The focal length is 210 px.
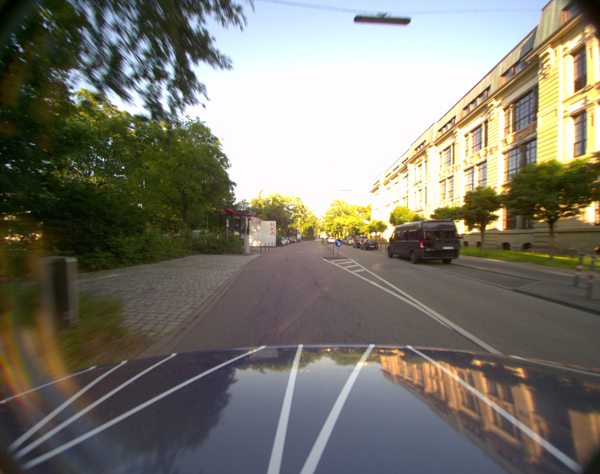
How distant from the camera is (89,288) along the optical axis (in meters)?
6.95

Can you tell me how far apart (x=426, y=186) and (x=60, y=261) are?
141 ft

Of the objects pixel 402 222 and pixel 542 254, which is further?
pixel 402 222

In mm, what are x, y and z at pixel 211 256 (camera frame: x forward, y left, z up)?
(17537, 7466, -1396)

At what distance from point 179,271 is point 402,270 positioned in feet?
38.1

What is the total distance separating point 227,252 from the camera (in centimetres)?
1821

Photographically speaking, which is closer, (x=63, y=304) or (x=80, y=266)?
(x=63, y=304)

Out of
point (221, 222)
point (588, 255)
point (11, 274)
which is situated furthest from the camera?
point (221, 222)

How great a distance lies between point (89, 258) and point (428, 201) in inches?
1590

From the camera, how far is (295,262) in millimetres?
13709

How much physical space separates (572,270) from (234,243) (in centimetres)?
2078

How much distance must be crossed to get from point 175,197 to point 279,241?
1938 centimetres

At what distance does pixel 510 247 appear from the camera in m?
20.4

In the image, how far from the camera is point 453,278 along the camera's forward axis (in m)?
9.20

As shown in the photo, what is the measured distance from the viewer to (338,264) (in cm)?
1313

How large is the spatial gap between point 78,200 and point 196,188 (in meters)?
8.06

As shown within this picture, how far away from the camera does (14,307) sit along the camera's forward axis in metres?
2.36

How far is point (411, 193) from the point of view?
4149 centimetres

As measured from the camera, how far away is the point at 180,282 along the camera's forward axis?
7.98 m

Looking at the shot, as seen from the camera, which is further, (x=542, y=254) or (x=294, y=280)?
(x=542, y=254)

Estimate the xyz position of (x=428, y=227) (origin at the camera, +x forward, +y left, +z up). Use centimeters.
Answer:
(1142, -689, 63)

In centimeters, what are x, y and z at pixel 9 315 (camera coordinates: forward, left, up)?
(231, 320, -84)

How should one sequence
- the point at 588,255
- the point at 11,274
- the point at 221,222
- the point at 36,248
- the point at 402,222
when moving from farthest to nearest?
1. the point at 221,222
2. the point at 402,222
3. the point at 588,255
4. the point at 36,248
5. the point at 11,274
